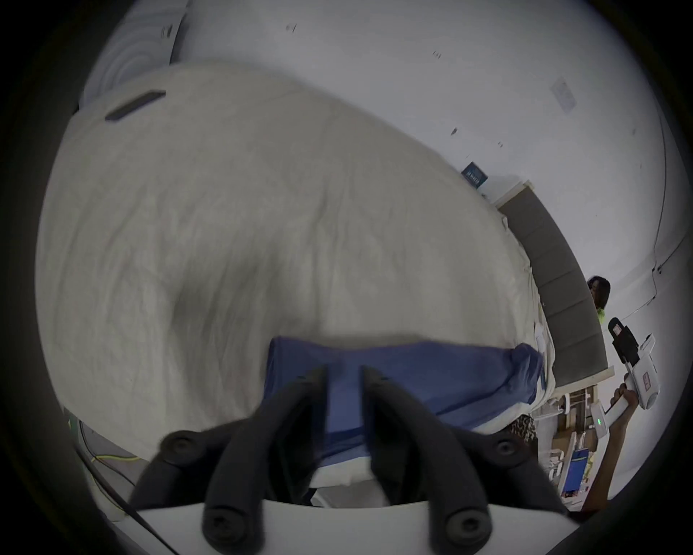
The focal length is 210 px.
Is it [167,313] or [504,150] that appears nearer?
[167,313]

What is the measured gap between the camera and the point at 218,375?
13.8cm

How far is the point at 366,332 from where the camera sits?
228 mm

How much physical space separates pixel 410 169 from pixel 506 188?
106.7 centimetres

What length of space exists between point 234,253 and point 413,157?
676 mm

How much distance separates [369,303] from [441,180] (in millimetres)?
645

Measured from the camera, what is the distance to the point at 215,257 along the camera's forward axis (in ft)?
0.58

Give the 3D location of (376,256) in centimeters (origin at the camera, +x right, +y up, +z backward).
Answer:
(4.2, 3.2, -29.0)

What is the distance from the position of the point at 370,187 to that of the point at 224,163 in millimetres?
258

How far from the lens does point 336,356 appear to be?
7.41 inches

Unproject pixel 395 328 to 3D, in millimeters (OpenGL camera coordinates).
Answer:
(61, -65, -252)

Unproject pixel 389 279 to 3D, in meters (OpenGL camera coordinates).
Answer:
(0.060, -0.002, -0.284)

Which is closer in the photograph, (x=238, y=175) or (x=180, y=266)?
(x=180, y=266)

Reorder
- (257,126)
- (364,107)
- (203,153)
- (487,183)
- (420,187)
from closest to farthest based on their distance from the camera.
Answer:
(203,153) → (257,126) → (420,187) → (364,107) → (487,183)

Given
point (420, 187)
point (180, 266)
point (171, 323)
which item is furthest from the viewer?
point (420, 187)

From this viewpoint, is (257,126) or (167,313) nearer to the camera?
(167,313)

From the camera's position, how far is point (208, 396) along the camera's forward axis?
4.93 inches

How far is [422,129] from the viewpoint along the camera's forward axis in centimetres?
84.6

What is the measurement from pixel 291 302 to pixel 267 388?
0.287 feet

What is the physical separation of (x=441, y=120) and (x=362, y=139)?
0.70 metres

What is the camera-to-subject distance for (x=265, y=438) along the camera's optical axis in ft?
0.16

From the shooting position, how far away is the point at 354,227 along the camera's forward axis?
0.957ft

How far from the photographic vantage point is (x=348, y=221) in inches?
11.48
